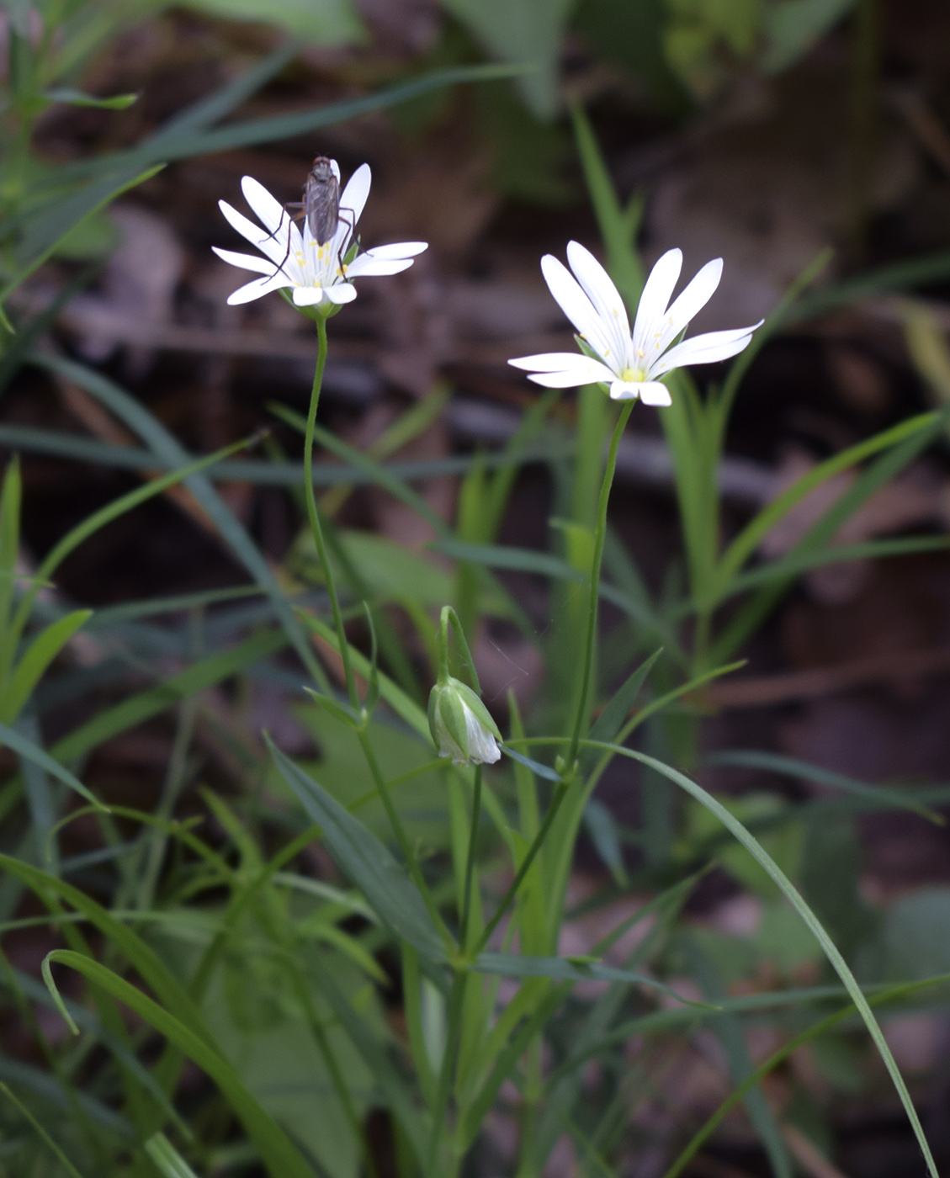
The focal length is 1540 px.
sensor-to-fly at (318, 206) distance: 12 centimetres
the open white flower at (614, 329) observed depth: 12 centimetres
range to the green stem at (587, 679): 12 centimetres
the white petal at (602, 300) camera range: 12 centimetres
